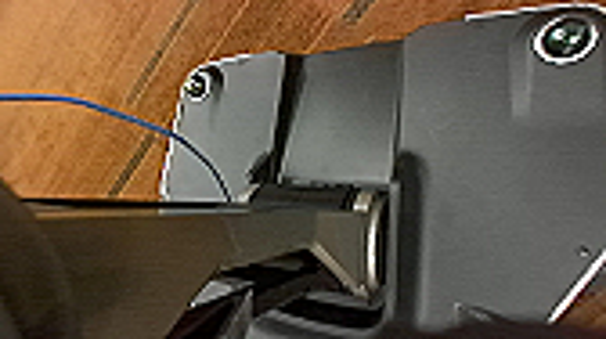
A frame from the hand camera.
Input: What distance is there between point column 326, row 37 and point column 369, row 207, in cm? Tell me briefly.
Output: Straight-line distance, point column 326, row 37 to point column 369, row 207: 59.7 cm.
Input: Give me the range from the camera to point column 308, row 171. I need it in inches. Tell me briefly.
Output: In camera coordinates, point column 308, row 171 has a depth of 20.1 in.
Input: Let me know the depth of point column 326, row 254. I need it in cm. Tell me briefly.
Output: Point column 326, row 254 sits 26.5 cm from the camera.
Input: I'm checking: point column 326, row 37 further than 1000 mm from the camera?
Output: No
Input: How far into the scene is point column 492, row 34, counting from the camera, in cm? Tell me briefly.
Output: Point column 492, row 34 has a depth from the camera of 40.2 cm.
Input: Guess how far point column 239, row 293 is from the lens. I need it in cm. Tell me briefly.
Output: From the viewpoint of this photo, point column 239, row 293 is 15.0 cm away.
